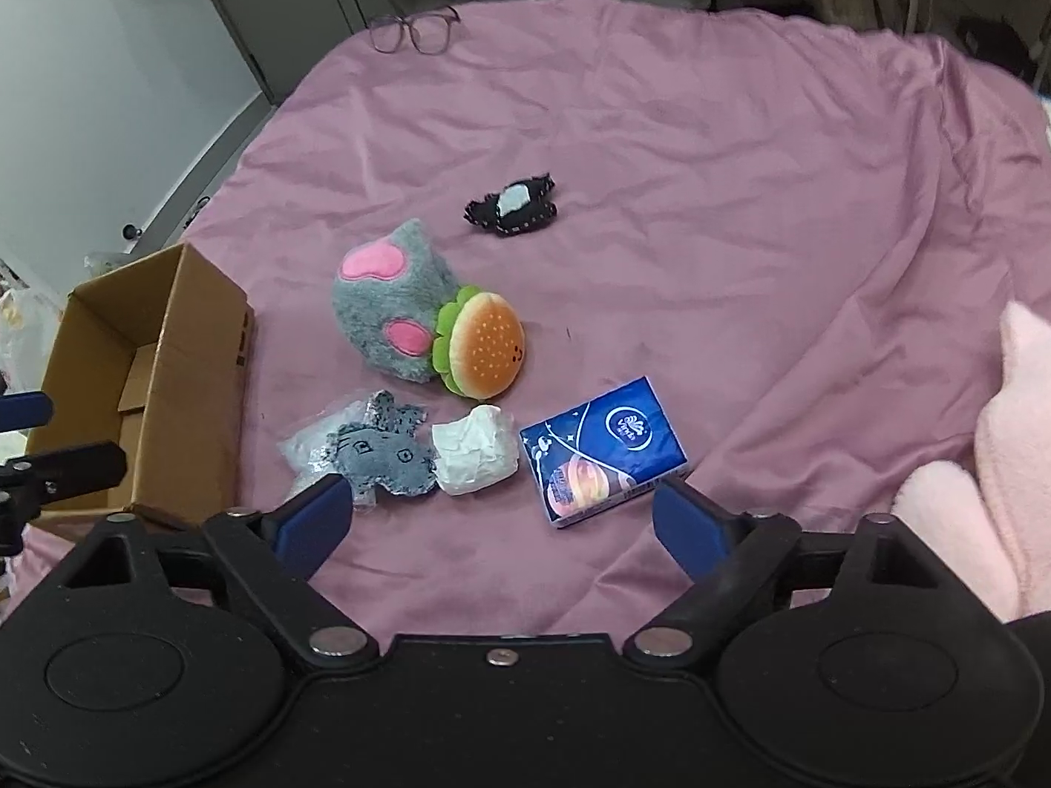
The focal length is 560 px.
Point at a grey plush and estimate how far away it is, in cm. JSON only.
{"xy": [364, 306], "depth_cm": 30.3}
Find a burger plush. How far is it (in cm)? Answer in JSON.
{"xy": [479, 332], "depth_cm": 29.8}
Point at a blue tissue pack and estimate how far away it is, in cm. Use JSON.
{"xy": [607, 450], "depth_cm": 25.8}
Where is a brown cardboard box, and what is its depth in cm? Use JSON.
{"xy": [125, 352], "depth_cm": 42.1}
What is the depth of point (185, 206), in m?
1.368
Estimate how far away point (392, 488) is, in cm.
28.3
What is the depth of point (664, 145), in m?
0.396
